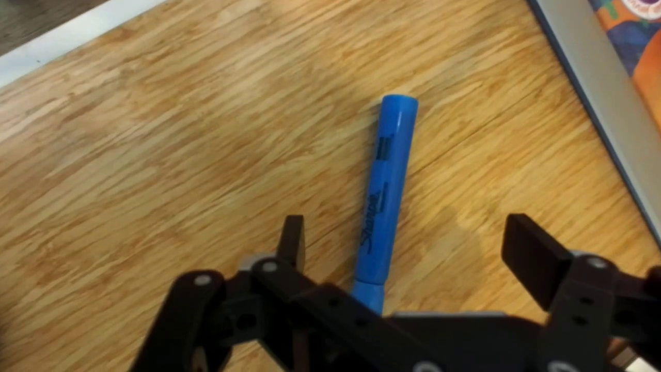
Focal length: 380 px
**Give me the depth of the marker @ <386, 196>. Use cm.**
17.9 centimeters.

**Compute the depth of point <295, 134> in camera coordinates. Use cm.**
18.9 centimeters.

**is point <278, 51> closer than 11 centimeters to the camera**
No.

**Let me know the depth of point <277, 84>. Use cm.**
18.8 centimeters.

